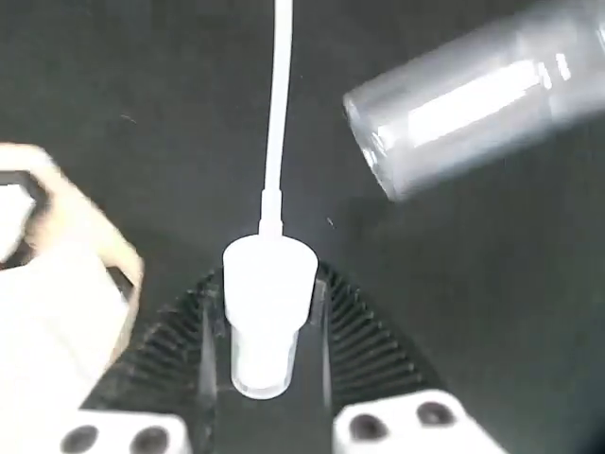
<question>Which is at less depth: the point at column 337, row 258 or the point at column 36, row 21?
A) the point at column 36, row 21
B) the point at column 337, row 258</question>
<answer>A) the point at column 36, row 21</answer>
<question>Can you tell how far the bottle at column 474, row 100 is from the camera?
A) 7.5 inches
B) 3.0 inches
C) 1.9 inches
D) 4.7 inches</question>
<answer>A) 7.5 inches</answer>
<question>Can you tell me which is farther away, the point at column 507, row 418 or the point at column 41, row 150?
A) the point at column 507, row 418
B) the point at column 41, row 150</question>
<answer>A) the point at column 507, row 418</answer>
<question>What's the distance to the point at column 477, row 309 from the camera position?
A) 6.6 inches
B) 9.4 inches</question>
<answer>B) 9.4 inches</answer>
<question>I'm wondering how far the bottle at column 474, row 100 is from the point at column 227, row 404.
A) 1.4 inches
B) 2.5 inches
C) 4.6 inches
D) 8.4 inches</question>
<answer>D) 8.4 inches</answer>
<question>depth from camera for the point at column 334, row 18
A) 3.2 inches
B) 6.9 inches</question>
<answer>B) 6.9 inches</answer>
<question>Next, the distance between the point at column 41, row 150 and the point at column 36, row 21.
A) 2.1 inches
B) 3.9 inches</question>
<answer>A) 2.1 inches</answer>
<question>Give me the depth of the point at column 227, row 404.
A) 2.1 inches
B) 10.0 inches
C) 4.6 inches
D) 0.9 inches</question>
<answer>B) 10.0 inches</answer>
